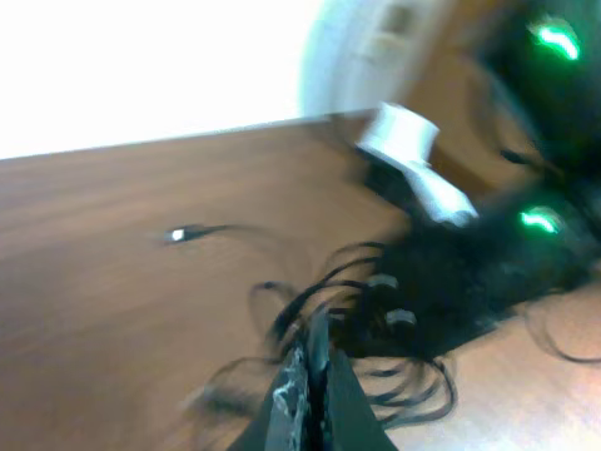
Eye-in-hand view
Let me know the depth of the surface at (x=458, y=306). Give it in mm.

182 millimeters.

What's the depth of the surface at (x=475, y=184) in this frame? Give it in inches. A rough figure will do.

35 inches.

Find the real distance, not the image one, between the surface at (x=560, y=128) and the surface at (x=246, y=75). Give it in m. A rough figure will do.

0.57 meters.

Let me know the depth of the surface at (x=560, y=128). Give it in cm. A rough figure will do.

15 centimeters.

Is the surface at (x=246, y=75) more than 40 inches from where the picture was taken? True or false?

False.

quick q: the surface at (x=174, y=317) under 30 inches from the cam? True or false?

True.

